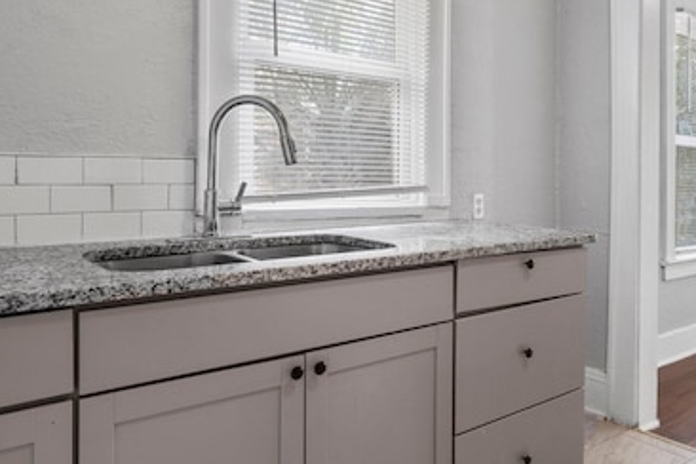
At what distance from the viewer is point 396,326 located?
155 cm

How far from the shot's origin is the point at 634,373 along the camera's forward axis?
2.61m

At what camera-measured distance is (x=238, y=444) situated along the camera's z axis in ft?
4.34

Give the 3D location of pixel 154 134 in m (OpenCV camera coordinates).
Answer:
(-0.58, -0.30, 1.83)

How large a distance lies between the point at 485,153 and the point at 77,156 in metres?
1.66

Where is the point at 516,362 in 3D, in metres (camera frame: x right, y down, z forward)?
(0.53, 0.40, 1.83)

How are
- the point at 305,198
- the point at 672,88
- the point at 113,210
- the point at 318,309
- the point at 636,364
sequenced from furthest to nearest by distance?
the point at 672,88 > the point at 636,364 > the point at 305,198 > the point at 113,210 > the point at 318,309

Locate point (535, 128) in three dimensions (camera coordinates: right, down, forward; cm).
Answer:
(93, -51, 282)

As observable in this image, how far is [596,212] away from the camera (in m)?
2.77

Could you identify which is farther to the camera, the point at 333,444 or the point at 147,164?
the point at 147,164

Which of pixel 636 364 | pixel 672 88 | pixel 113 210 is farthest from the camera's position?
pixel 672 88

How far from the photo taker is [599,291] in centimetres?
277

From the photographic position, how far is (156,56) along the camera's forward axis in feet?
5.93

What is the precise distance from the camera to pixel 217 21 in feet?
6.17

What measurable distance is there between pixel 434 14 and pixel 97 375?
1891 millimetres

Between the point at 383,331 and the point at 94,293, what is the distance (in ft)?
2.29

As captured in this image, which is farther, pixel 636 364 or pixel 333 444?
pixel 636 364

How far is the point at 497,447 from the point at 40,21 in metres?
1.77

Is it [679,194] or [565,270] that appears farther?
[679,194]

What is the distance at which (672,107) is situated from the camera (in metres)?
3.44

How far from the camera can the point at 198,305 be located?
1.25m

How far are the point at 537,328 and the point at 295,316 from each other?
0.89 m

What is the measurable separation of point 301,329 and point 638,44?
2.07m
